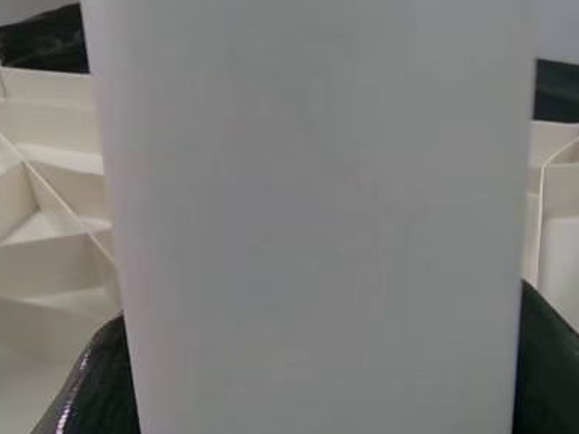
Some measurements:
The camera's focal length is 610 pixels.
What is the true 3D distance from pixel (47, 422) to pixel (507, 321)?
I'd say 1.9 inches.
What's the depth of pixel (452, 176) in this frame?
Around 2.2 inches.
What depth does the camera see pixel (47, 422) at?
Approximately 2.4 inches.
Taking 1 inch as the threshold, is pixel (197, 403) beyond it from the camera?
yep
Depth to pixel (50, 416), please.
Close to 2.4 inches.
What is the depth value of pixel (507, 321)?
Somewhere near 2.4 inches.
